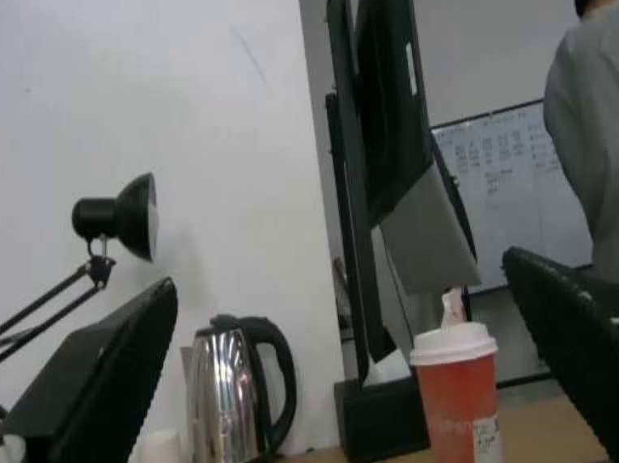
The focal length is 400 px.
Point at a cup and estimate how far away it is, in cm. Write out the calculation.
Location: (460, 422)
Edge pixels: (426, 422), (497, 417)
Apparent size = sqrt((497 - 426)^2 + (422 - 417)^2) = 71 px
Real size ≈ 6.7 cm
Distance from the camera = focal length * real size / apparent size = 400 * 6.7 / 71 = 37.7 cm
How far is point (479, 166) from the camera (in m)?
2.965
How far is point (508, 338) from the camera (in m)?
3.223
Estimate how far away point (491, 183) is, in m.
2.959
